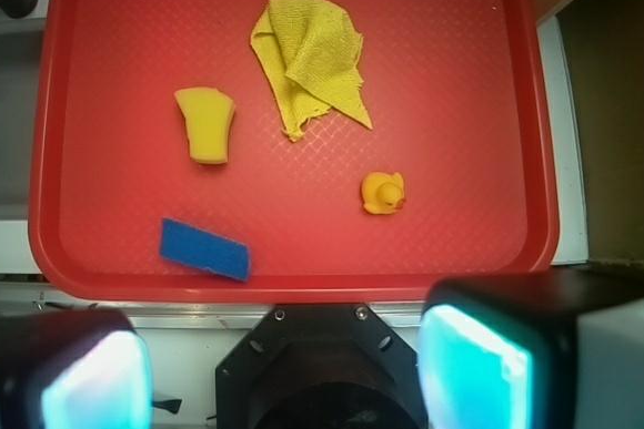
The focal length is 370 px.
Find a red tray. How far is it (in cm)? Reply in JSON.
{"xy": [71, 113], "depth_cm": 29.3}
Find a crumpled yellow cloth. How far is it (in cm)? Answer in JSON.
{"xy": [311, 58], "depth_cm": 26.9}
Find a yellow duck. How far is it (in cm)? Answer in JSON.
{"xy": [382, 194], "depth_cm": 26.6}
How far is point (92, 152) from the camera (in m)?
0.29
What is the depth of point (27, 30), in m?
0.30
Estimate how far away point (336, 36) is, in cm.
26.4
